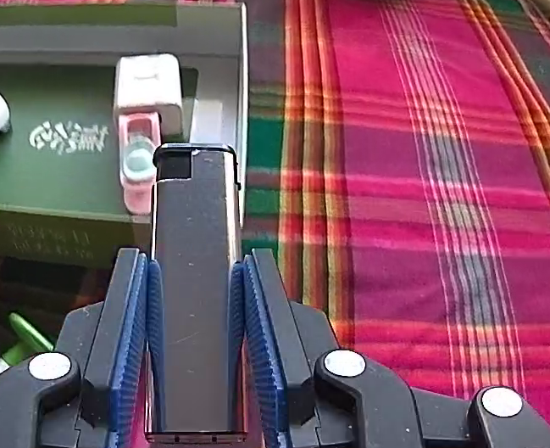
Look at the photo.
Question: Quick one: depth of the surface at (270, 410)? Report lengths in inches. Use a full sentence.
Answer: The surface at (270, 410) appears at a camera distance of 3.2 in.

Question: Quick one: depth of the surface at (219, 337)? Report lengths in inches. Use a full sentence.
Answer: The surface at (219, 337) appears at a camera distance of 4.6 in.

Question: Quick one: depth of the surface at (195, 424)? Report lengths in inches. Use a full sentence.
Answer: The surface at (195, 424) appears at a camera distance of 4.2 in.

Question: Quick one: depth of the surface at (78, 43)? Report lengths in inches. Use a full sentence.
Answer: The surface at (78, 43) appears at a camera distance of 10.7 in.

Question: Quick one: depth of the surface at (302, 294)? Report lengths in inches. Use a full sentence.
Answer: The surface at (302, 294) appears at a camera distance of 8.0 in.

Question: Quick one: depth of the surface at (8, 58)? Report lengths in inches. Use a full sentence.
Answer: The surface at (8, 58) appears at a camera distance of 10.6 in.

